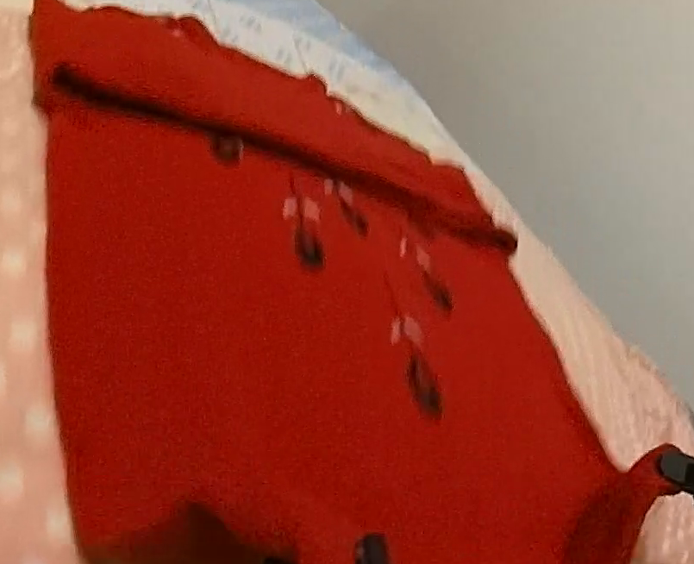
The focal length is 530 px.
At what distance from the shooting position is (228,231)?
22.2 centimetres

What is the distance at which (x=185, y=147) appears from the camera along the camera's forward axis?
250 millimetres

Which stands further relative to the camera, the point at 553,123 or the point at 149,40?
the point at 553,123

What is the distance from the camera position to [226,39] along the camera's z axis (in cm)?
48.1

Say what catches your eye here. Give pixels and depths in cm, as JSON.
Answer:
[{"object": "red knit garment", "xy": [290, 345], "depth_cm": 19.9}]

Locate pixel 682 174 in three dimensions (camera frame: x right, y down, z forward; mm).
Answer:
(929, -362, 1265)

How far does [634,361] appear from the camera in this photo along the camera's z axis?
676 mm

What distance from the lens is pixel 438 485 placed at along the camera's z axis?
0.20 meters

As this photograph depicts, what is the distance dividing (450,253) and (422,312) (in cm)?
10.2

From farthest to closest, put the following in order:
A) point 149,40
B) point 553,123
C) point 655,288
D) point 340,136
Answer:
point 553,123 → point 655,288 → point 340,136 → point 149,40

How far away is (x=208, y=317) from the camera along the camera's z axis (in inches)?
7.17

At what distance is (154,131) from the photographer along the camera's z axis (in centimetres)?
24.4

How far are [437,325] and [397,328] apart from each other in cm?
3.7

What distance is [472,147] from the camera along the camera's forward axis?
177.5 cm

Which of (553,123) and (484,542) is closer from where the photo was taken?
(484,542)

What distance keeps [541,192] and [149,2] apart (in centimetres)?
138.9

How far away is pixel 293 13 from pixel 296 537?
839 millimetres

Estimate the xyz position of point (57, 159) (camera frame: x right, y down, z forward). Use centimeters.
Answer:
(-11.3, -5.5, 18.7)
